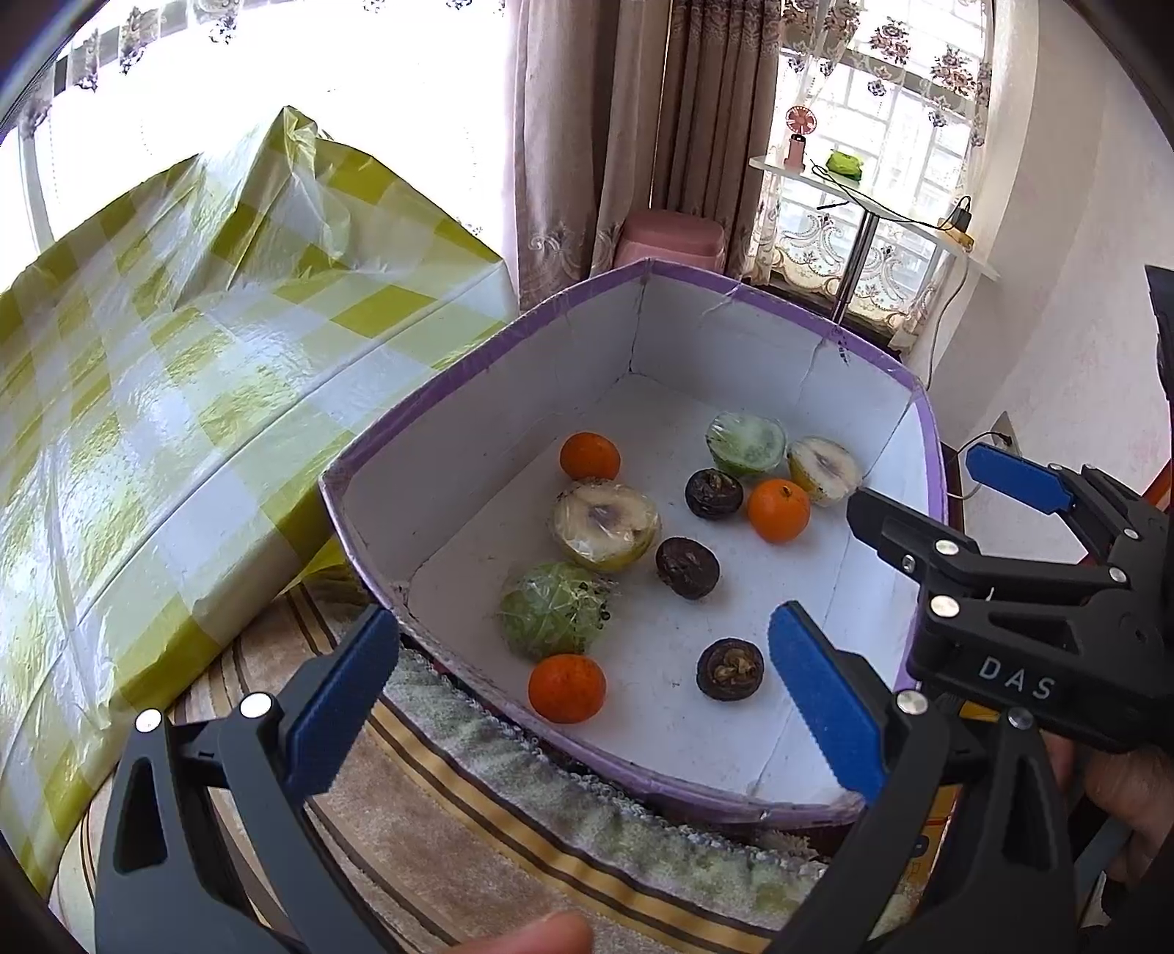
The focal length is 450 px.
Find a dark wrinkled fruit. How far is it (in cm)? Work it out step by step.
Pixel: (690, 571)
Opposite edges: (659, 546), (714, 587)
Span in pixels = √((714 - 659)² + (587 - 546)²) = 69 px
Real span ≈ 4.1 cm
Distance from the camera = focal length × real span / span in pixels = 450 × 4.1 / 69 = 26.7 cm
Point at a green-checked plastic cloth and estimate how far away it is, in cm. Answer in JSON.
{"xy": [210, 336], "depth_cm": 24.3}
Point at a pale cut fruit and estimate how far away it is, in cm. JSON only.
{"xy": [825, 468], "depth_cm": 32.4}
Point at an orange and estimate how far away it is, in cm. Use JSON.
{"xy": [780, 505], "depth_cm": 28.5}
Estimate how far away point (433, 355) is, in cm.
22.1
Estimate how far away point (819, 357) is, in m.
0.31
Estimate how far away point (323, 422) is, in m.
0.19
